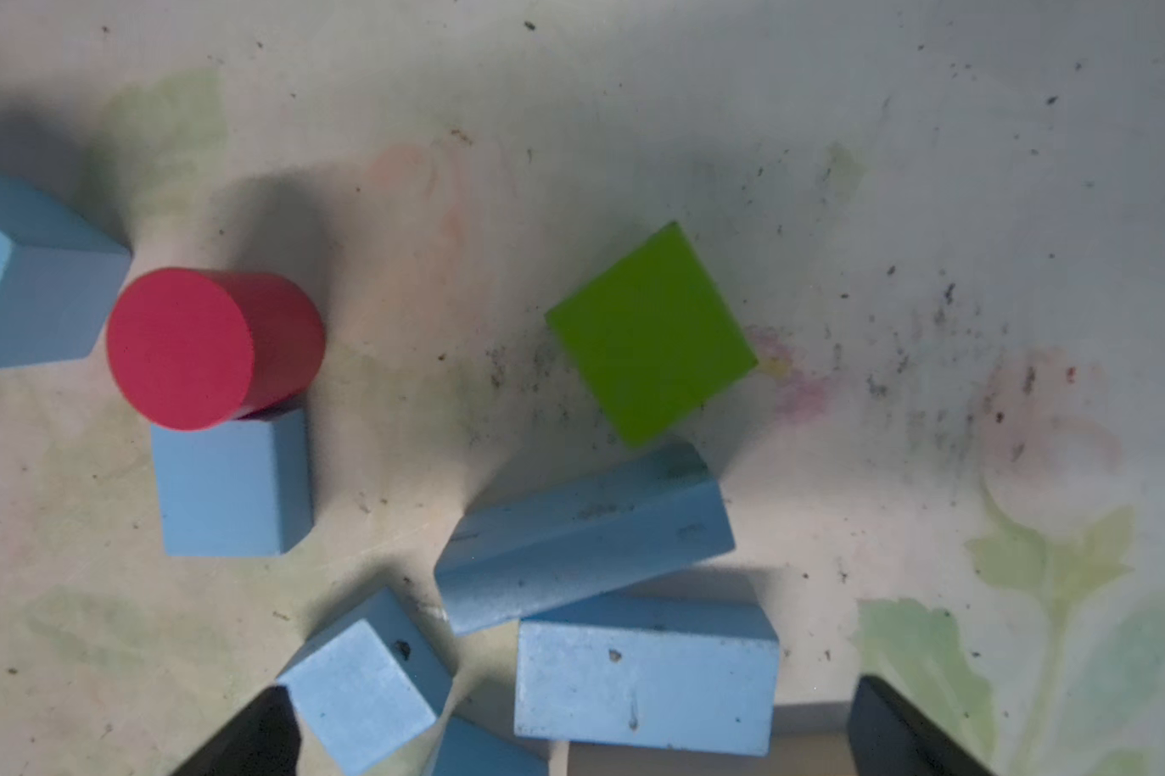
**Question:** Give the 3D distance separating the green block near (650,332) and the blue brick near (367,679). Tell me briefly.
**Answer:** Approximately 101 millimetres.

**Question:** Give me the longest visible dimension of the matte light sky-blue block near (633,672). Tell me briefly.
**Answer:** About 60 millimetres.

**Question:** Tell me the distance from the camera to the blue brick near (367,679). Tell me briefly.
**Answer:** Around 135 millimetres.

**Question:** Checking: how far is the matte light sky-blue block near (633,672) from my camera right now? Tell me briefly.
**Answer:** Roughly 133 millimetres.

